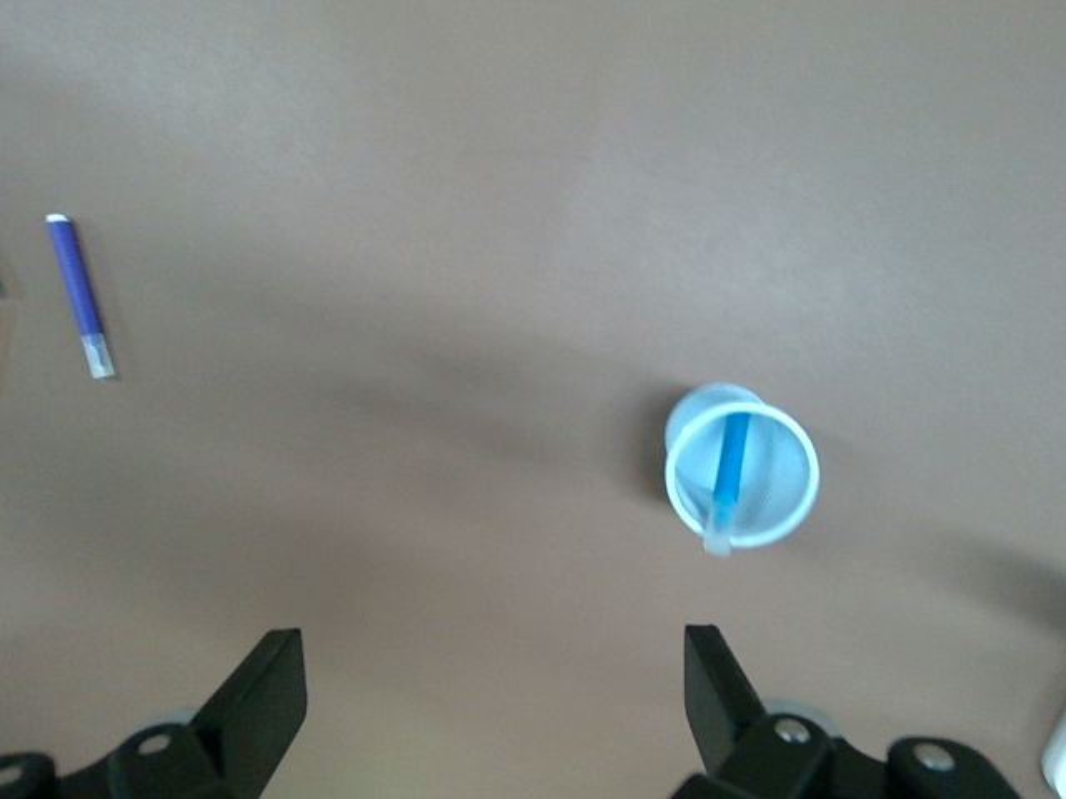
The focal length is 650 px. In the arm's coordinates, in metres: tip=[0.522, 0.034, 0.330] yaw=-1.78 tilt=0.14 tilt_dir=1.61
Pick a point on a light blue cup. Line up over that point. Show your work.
Light blue cup: pixel (778, 473)
Where the gripper would land: (579, 414)
Offset right in the image ≈ 0.139 m
Offset up in the image ≈ -0.033 m
Image right, in the arm's axes = (cos(yaw), sin(yaw)) = (cos(-1.78), sin(-1.78)) = (-0.208, -0.978)
Image up, in the arm's axes = (-sin(yaw), cos(yaw)) = (0.978, -0.208)
Move = offset right × image right + offset up × image up = 0.139 × (-0.208, -0.978) + (-0.033) × (0.978, -0.208) = (-0.061, -0.129) m
Target = tip + move = (0.522, 0.034) + (-0.061, -0.129) = (0.461, -0.095) m
Distance to move = √((-0.061)² + (-0.129)²) = 0.143 m
Lined up before the move (within 0.02 m)? 0.143 ≥ 0.02, so no
